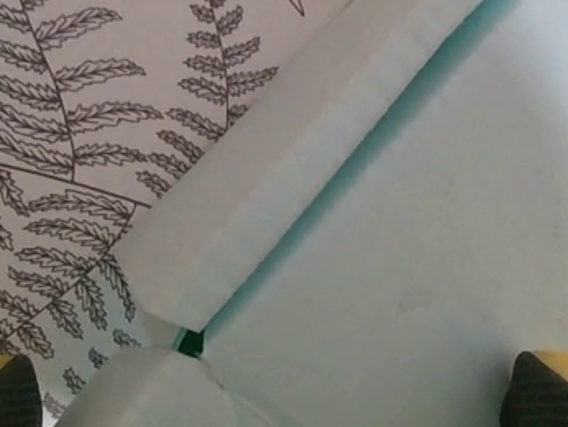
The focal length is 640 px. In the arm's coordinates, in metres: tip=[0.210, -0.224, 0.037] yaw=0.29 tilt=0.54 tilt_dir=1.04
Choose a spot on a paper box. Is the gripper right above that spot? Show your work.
Paper box: at (517, 155)
Going straight down, the gripper lands at: (270, 382)
Error right in the image ≈ 0.032 m
Error up in the image ≈ 0.033 m
Image right, in the arm's axes = (cos(yaw), sin(yaw)) = (cos(0.29), sin(0.29)) = (0.958, 0.286)
Image up, in the arm's axes = (-sin(yaw), cos(yaw)) = (-0.286, 0.958)
Move = error right * image right + error up * image up = 0.032 * (0.958, 0.286) + 0.033 * (-0.286, 0.958) = (0.021, 0.041) m
New position = tip + move = (0.210, -0.224) + (0.021, 0.041) = (0.231, -0.183) m
Distance to move = sqrt(0.021^2 + 0.041^2) = 0.046 m
Lined up (within 0.02 m)? 0.046 >= 0.02, so no
